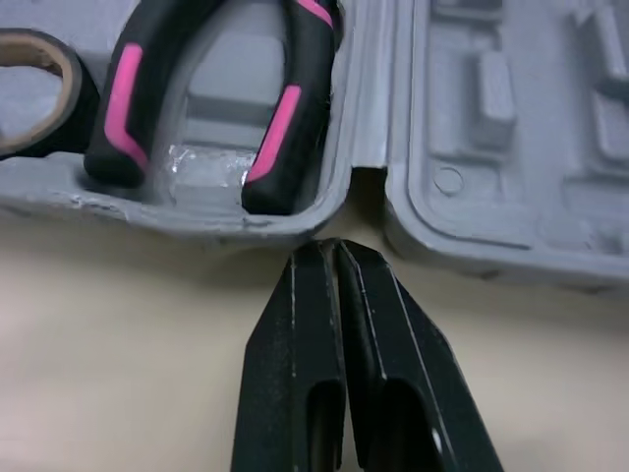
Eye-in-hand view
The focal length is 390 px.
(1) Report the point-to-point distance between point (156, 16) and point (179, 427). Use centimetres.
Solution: 10.0
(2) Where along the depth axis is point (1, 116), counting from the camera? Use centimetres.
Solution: 9.5
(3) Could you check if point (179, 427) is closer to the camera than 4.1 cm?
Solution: no
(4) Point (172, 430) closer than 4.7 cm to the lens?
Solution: no
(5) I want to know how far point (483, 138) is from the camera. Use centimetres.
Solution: 10.3
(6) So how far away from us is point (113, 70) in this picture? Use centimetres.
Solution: 9.0
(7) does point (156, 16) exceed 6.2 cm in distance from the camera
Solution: yes
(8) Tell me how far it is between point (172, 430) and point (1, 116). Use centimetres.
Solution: 8.8
